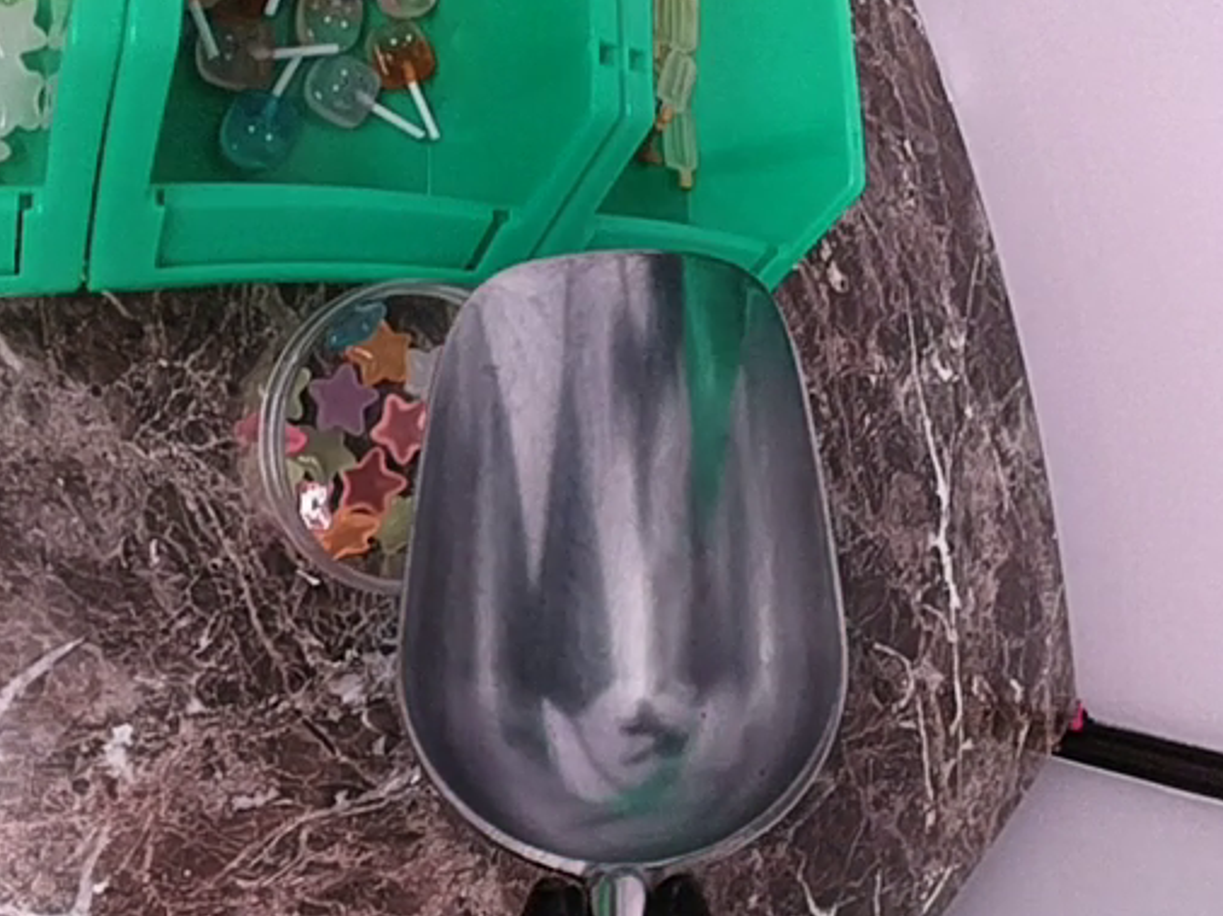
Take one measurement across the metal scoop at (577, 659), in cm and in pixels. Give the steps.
Physical size ≈ 6.1 cm
Edge pixels: (402, 659), (844, 659)
Size in the image = 844 - 402 = 442 px
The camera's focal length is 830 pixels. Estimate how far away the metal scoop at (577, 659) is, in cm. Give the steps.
Distance from the camera = focal length * physical size / size in the image = 830 * 6.1 / 442 = 11.5 cm
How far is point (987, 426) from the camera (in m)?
0.483
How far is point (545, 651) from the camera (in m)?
0.107
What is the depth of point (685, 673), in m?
0.108
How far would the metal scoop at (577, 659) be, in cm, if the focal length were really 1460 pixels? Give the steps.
Distance from the camera = focal length * physical size / size in the image = 1460 * 6.1 / 442 = 20.1 cm
